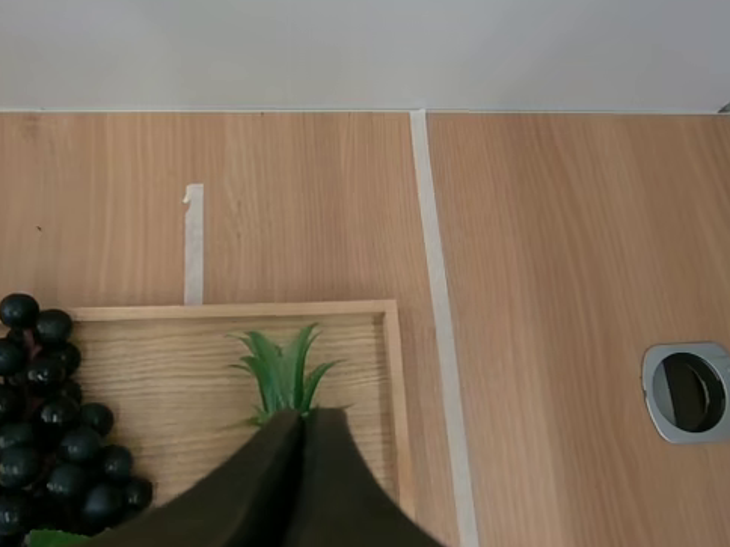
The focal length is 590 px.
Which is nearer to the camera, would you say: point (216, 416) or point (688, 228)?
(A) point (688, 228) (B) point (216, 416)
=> (B) point (216, 416)
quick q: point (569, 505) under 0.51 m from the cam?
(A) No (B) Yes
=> (B) Yes
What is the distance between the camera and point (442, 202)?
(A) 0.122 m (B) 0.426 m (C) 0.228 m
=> (B) 0.426 m
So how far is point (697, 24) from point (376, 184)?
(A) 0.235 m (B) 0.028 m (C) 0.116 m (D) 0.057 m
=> (A) 0.235 m
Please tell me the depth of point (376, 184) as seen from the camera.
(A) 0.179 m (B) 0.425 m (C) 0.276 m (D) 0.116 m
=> (B) 0.425 m
